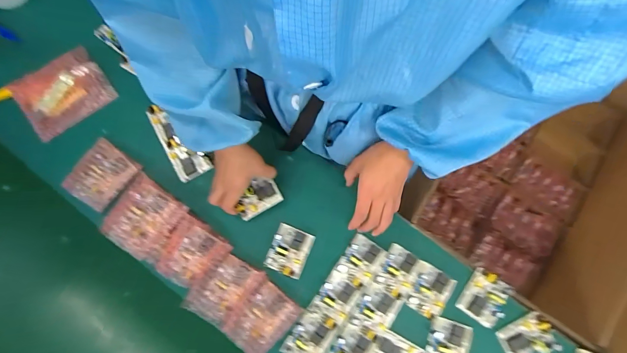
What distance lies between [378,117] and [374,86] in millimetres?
129

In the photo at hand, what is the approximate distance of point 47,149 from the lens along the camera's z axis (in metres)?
0.638

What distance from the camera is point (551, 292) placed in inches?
28.45

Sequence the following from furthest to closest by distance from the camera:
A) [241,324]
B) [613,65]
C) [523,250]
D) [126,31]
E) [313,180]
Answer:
1. [523,250]
2. [313,180]
3. [241,324]
4. [126,31]
5. [613,65]

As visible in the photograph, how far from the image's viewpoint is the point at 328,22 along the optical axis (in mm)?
234

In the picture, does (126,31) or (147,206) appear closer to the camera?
(126,31)

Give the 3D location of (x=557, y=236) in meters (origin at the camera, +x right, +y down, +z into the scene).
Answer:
(0.598, 0.147, 0.804)

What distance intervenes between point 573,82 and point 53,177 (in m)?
0.814

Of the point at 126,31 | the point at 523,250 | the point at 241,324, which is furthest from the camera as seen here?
the point at 523,250

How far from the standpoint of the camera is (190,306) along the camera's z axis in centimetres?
57.7

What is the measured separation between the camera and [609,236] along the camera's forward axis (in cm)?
70.4

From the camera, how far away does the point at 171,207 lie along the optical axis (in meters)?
0.577

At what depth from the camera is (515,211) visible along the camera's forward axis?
0.843m

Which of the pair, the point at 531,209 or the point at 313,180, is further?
the point at 531,209

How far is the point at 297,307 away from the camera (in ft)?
1.874

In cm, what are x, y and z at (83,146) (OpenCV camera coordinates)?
(-45.0, -5.9, 64.0)

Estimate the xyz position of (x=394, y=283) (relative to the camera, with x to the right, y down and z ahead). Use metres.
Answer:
(0.143, 0.188, 0.576)

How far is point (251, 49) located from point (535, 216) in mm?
829

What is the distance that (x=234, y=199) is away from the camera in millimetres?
563

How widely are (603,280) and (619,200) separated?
212 mm

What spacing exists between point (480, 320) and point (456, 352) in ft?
0.234

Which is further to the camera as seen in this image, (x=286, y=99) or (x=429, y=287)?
(x=429, y=287)

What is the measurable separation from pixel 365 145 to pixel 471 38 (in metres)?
0.260
